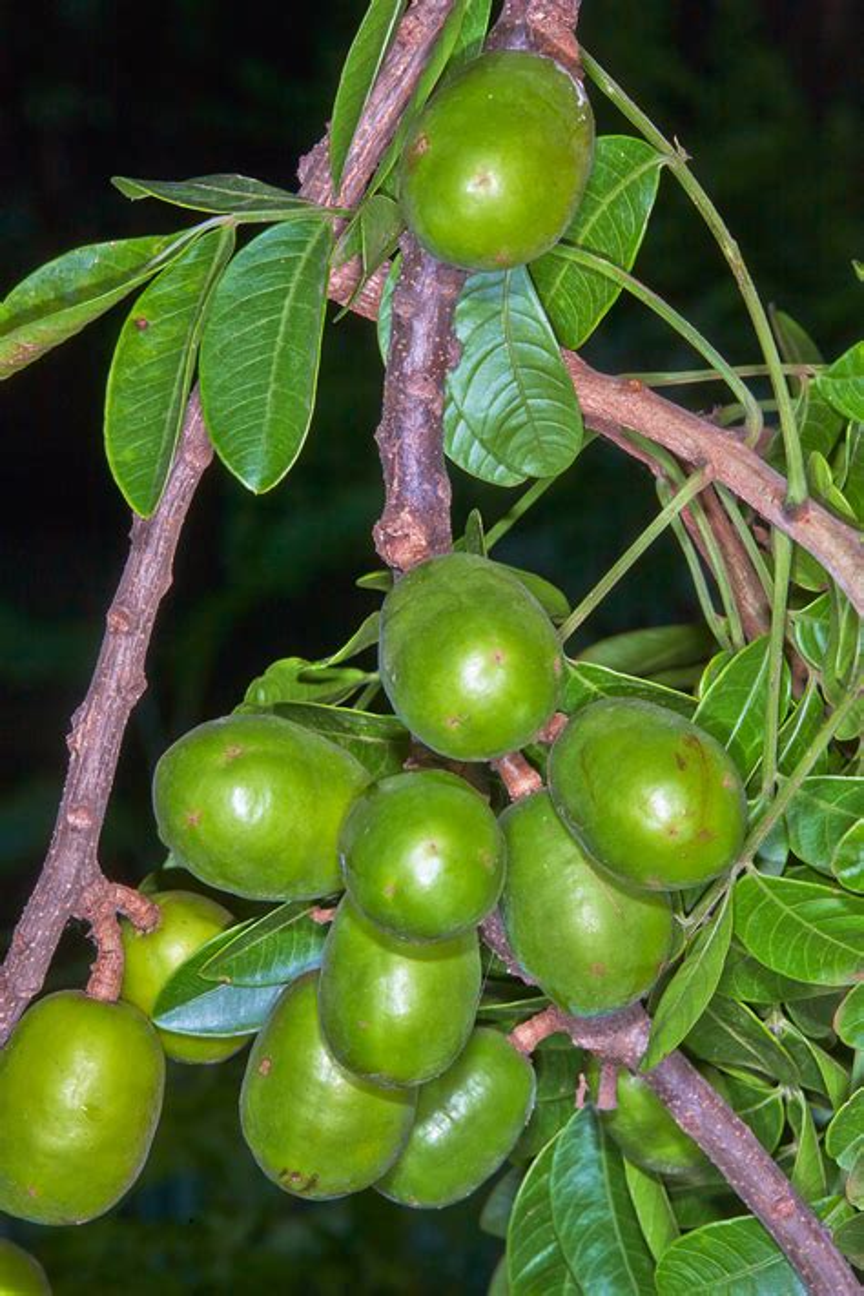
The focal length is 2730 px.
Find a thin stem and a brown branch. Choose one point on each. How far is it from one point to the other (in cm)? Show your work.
Thin stem: at (735, 265), depth ≈ 46.6 cm
Brown branch: at (418, 411), depth ≈ 45.2 cm
Gap across the image ≈ 6.0 cm
Depth gap = 46.6 - 45.2 = 1.4 cm
Straight-line distance = √(gap across the image² + depth gap²) = √(6.0² + 1.4²) = 6.2 cm
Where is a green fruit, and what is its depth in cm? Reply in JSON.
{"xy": [576, 917], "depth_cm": 43.7}
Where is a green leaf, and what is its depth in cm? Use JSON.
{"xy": [157, 370], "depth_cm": 43.6}
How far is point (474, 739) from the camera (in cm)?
43.0
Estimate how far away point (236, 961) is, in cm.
47.2
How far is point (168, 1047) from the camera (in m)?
0.510
